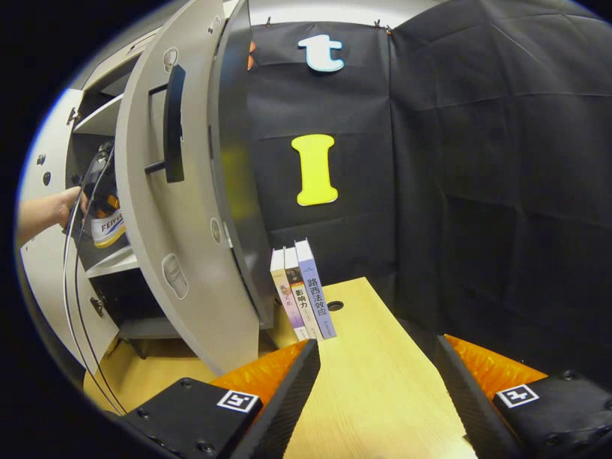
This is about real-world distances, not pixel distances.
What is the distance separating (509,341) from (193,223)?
35.78 inches

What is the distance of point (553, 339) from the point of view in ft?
1.034

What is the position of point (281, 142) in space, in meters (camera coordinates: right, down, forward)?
(-0.100, -0.333, 0.770)

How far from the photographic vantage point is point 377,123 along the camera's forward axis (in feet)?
2.745

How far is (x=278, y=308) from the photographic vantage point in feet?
2.320

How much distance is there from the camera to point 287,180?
2.617 ft

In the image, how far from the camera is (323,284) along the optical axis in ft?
2.986

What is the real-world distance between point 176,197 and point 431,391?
1.747 feet

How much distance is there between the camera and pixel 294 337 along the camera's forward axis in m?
0.564

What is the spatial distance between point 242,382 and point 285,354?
37 mm

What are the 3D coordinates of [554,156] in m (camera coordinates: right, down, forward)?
(0.539, -0.207, 0.288)

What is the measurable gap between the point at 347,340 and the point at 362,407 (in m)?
0.216

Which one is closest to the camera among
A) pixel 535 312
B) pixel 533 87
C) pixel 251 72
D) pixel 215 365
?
pixel 215 365

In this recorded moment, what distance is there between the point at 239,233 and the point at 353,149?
0.616 meters

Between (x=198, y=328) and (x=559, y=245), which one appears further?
(x=559, y=245)

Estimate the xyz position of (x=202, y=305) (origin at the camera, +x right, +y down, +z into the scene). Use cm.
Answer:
(-12.9, 9.7, 25.2)

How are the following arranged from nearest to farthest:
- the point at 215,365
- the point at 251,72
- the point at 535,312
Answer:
the point at 215,365 → the point at 535,312 → the point at 251,72

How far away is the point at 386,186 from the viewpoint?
0.901m

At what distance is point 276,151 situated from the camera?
0.770m

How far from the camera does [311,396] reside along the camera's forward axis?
1.191ft

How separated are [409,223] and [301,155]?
0.510 meters

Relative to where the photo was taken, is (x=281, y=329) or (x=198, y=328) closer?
(x=198, y=328)

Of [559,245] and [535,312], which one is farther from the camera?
[535,312]
